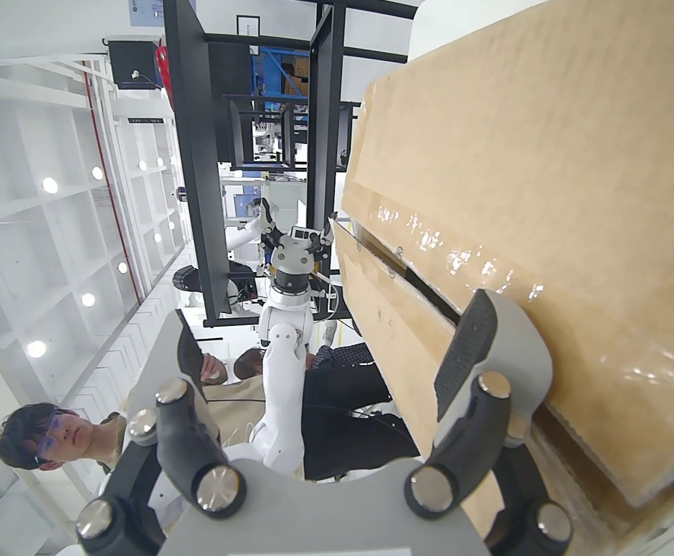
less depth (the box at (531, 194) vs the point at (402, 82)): box at (531, 194)
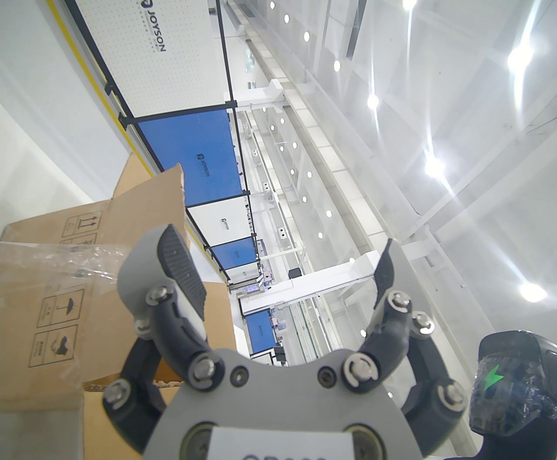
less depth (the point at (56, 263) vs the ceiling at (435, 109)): point at (56, 263)
